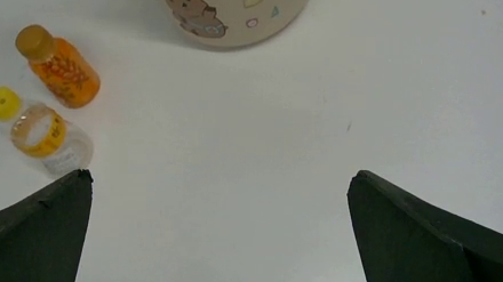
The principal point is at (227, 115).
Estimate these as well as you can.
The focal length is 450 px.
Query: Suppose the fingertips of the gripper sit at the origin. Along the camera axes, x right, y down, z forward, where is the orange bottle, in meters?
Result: -0.200, -0.084, 0.386
